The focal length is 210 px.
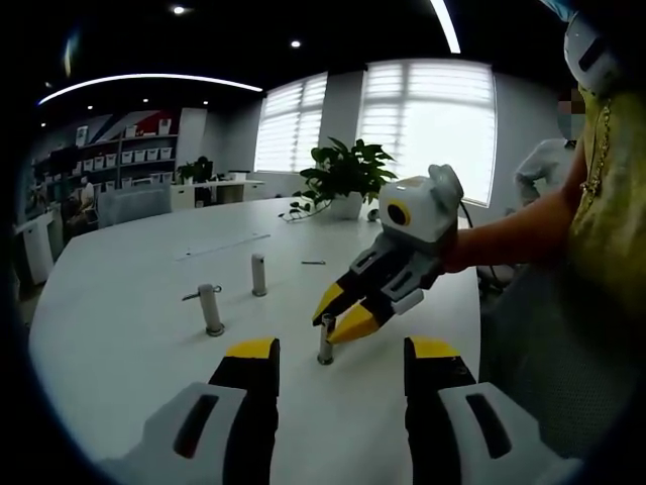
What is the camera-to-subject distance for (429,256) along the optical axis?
0.196 meters

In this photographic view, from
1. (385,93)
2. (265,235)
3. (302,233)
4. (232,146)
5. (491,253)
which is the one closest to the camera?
(491,253)

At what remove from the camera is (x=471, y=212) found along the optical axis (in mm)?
1942

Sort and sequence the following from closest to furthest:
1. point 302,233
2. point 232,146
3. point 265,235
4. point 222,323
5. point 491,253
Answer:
point 491,253 < point 222,323 < point 265,235 < point 302,233 < point 232,146

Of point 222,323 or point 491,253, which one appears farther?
point 222,323

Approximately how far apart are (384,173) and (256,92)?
4.424 m

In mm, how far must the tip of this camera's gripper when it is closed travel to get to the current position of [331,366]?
116

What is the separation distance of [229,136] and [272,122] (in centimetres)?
164.3

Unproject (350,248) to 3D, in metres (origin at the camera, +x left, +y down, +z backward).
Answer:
(-0.032, 0.005, -0.577)

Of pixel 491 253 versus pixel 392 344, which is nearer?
pixel 491 253

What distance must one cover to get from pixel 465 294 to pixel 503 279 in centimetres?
115.2

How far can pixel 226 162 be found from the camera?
4430mm

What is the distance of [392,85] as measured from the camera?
6.870 feet

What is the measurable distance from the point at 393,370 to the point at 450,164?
2352 mm

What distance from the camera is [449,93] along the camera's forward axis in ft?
5.711

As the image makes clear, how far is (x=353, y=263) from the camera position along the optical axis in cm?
24.0

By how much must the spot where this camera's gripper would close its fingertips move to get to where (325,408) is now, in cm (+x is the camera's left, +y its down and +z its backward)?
(1.6, 9.0, -3.8)

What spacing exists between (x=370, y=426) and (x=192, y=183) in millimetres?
3558

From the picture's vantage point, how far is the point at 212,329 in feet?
0.703

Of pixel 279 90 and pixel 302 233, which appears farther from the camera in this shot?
pixel 279 90

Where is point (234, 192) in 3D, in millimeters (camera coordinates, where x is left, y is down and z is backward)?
(1678, -863, -3064)

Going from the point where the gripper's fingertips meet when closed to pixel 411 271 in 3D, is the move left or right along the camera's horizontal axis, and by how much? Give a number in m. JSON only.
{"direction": "right", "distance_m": 0.066}

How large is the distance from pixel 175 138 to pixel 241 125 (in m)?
1.649

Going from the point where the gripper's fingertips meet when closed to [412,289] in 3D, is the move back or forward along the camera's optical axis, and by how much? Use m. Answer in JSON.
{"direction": "forward", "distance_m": 0.068}

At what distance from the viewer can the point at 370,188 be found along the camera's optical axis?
85.5 centimetres

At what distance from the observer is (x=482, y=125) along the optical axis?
5.401 ft

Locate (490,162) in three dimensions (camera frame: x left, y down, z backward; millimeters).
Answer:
(-1598, -889, -1714)
